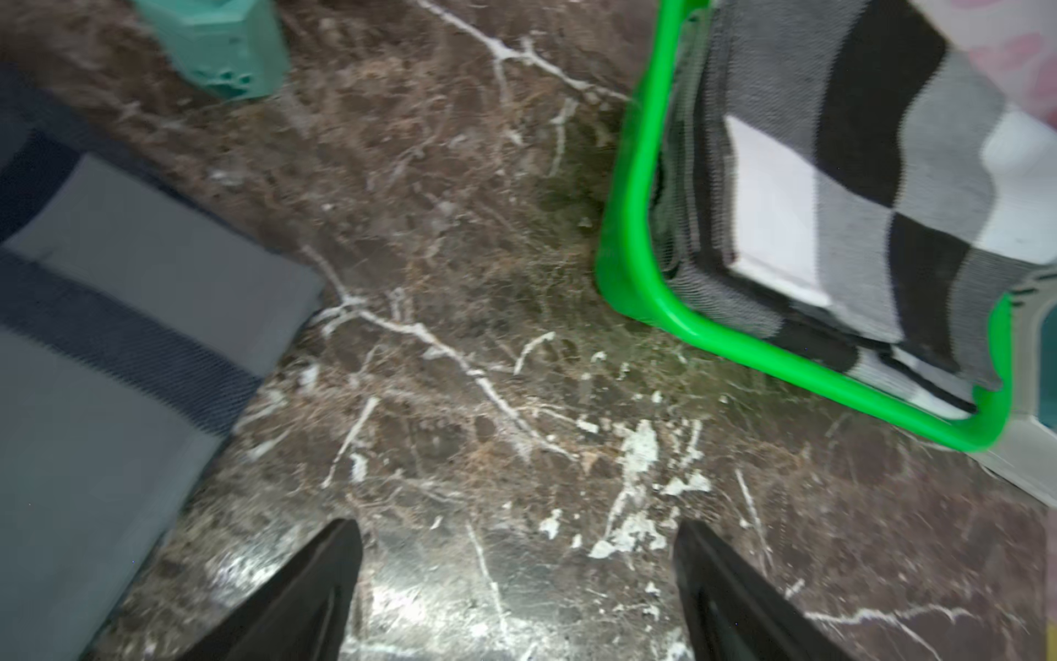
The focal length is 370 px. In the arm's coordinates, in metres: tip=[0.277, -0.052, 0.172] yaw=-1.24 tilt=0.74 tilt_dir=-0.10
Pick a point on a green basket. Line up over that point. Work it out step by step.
Green basket: at (633, 287)
Going straight down, the gripper lands at: (430, 456)
Gap right in the picture ≈ 0.094 m
Gap up in the picture ≈ 0.091 m
Picture right, in the arm's axes = (cos(yaw), sin(yaw)) = (cos(-1.24), sin(-1.24)) = (0.325, -0.946)
Picture up, in the arm's axes = (-sin(yaw), cos(yaw)) = (0.946, 0.325)
Move = gap right · picture right + gap up · picture up = 0.094 · (0.325, -0.946) + 0.091 · (0.946, 0.325) = (0.117, -0.059) m
New position = tip + move = (0.277, -0.052) + (0.117, -0.059) = (0.394, -0.111) m
Distance to move = √(0.117² + (-0.059)²) = 0.131 m
Lined up to begin with (within 0.02 m)? 0.131 ≥ 0.02, so no
